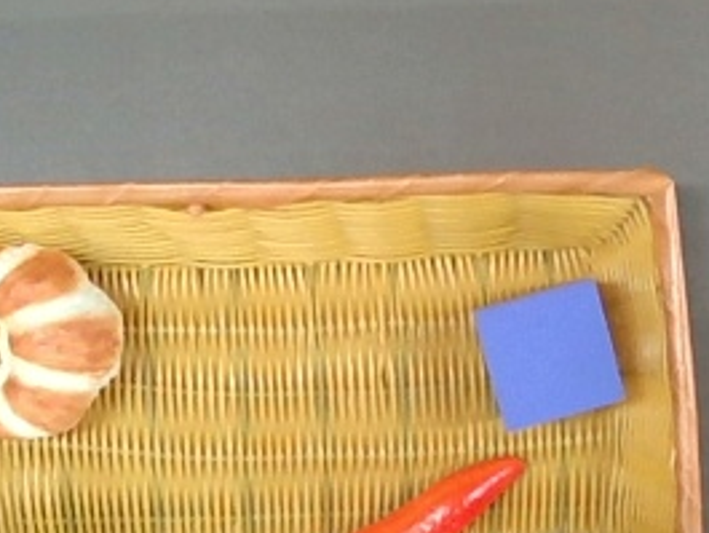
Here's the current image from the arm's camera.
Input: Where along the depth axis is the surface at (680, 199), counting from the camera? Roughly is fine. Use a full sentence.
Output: By my estimate, the surface at (680, 199) is 22 in from the camera.
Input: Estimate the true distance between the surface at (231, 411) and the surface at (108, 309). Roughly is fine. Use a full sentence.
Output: The segment joining the surface at (231, 411) and the surface at (108, 309) has a length of 3 in.
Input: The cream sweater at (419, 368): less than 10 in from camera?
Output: I don't see any cream sweater in this image.
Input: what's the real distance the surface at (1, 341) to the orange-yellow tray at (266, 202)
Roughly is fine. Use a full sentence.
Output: A straight line from the surface at (1, 341) to the orange-yellow tray at (266, 202) would be 6 in long.
